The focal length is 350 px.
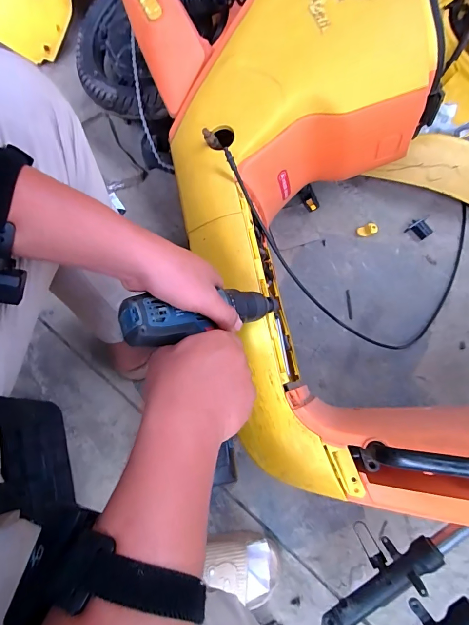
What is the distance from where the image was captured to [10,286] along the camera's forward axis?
0.998 ft

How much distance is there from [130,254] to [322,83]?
16.50 inches

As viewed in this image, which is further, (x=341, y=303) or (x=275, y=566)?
(x=341, y=303)

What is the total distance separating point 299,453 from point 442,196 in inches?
26.59

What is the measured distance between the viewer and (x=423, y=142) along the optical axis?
69.7 cm

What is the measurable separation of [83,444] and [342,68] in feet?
2.502

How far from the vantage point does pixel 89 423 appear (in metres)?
0.685

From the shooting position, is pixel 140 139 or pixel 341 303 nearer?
pixel 341 303

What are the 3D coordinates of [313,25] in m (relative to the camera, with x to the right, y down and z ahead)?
(0.113, -0.412, 0.506)

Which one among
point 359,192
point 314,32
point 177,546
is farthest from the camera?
point 359,192

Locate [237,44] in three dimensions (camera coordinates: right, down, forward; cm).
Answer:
(0.5, -40.6, 53.3)

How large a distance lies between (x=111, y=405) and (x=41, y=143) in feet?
1.677

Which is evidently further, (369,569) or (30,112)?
(369,569)

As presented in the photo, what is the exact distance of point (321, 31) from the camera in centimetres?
50.5

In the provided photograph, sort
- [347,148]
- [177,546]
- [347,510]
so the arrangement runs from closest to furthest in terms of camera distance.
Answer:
[177,546] → [347,148] → [347,510]

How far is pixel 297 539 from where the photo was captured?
619mm

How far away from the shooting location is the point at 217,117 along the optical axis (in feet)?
1.723

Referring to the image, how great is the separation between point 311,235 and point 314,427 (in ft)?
1.549

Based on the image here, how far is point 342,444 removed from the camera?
39.6cm

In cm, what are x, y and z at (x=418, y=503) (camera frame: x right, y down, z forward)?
(19.7, 20.5, 37.9)

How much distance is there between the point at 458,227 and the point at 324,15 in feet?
1.641

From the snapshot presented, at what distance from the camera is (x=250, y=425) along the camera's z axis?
432mm

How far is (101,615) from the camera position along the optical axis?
17.7 cm
